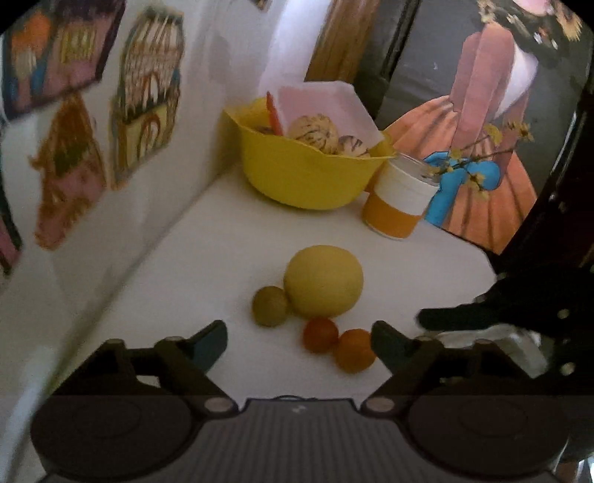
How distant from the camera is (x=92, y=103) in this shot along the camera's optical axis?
7.5cm

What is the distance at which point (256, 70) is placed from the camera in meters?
0.321

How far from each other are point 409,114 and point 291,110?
446 mm

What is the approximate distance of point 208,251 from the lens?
227 millimetres

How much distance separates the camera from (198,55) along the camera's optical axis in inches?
6.08

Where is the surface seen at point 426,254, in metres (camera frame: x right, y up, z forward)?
(0.176, 0.005, 0.352)

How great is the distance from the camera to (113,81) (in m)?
0.082

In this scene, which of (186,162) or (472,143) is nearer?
(186,162)

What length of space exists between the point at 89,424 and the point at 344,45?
18.43 inches

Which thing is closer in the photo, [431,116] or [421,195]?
[421,195]

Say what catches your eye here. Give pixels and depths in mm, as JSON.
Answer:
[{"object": "yellow bowl", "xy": [308, 178], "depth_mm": 274}, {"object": "big yellow melon-looking fruit", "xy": [323, 281], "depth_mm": 181}, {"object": "orange-and-white jar", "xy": [399, 203], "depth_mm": 320}, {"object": "little brownish-green kiwi", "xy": [270, 305], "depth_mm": 177}, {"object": "pink foam tray", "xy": [327, 102], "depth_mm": 291}]

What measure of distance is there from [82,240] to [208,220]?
165 mm

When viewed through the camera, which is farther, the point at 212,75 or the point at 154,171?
the point at 212,75

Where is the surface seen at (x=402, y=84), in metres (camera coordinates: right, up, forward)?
(0.240, 0.400, 0.511)

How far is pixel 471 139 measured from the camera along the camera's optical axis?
1.821 feet

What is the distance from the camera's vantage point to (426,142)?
23.03 inches

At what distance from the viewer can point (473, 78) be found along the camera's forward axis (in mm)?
461

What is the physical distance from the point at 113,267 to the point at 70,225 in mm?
67
